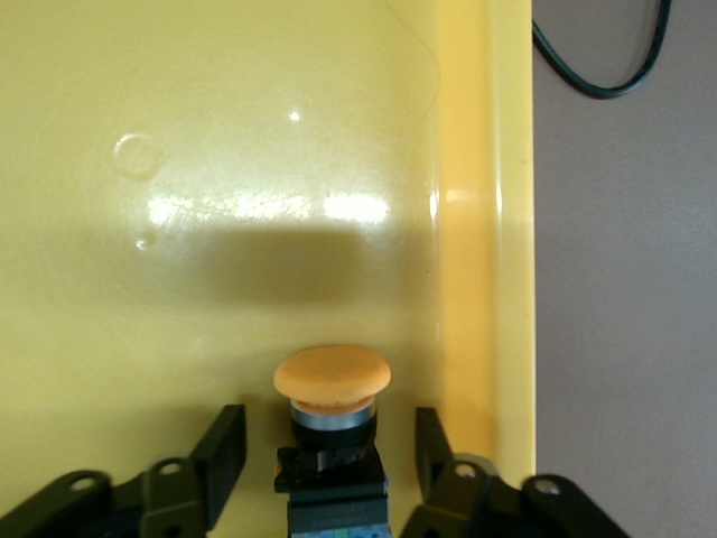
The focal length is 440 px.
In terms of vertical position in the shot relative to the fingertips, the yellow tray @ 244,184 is further up.
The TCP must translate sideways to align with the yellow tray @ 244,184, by 0.032 m left.
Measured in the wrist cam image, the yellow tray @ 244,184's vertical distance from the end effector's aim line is 0.091 m up.
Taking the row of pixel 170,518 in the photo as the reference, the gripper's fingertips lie above it.
